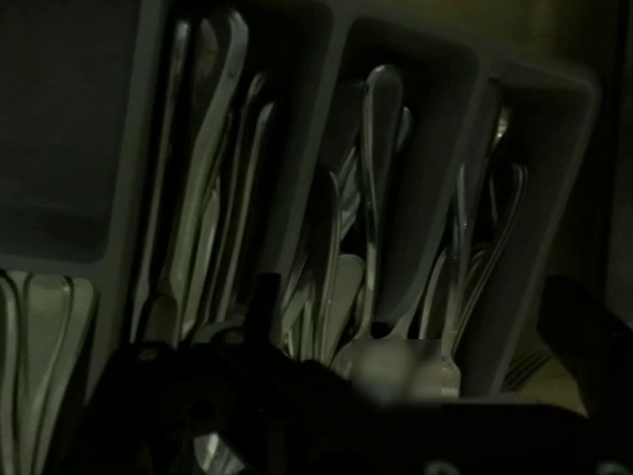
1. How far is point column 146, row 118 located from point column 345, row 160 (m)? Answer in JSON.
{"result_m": 0.089}
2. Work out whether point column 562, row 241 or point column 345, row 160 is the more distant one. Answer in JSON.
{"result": "point column 562, row 241"}
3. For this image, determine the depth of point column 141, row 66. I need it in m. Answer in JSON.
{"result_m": 0.166}
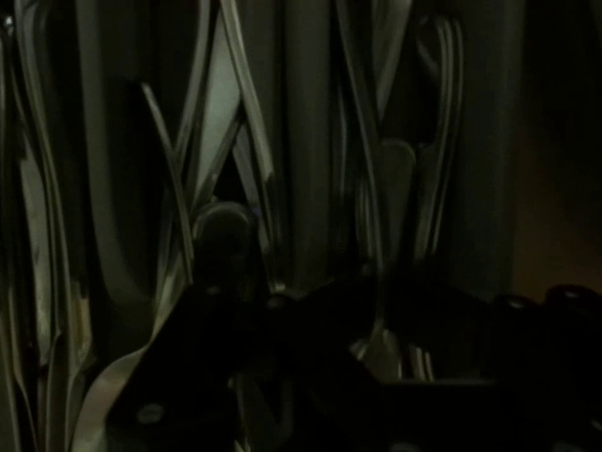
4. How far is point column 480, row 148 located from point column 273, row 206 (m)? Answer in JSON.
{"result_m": 0.070}
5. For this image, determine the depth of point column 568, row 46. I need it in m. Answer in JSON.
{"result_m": 0.138}
